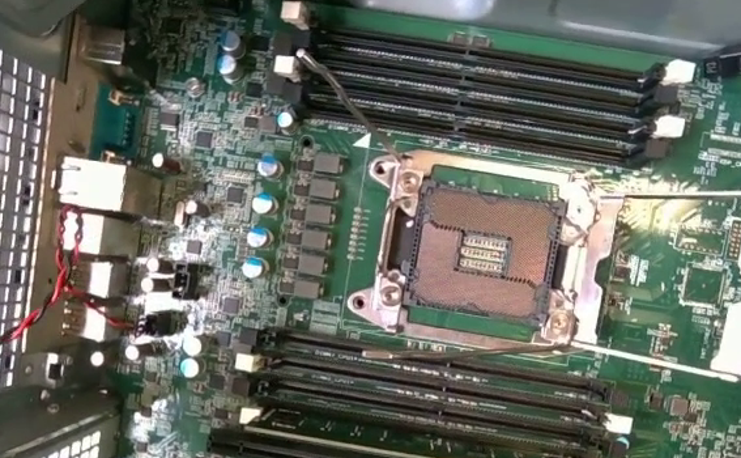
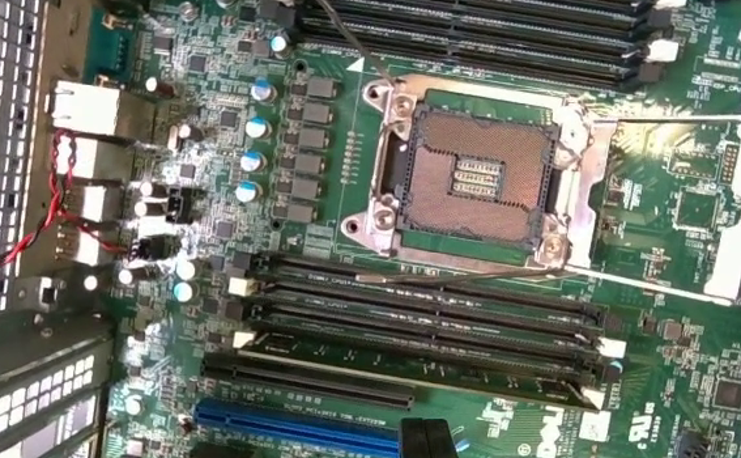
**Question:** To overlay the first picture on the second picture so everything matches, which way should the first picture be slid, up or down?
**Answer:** up

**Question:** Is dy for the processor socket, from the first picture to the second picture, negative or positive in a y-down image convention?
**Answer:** negative

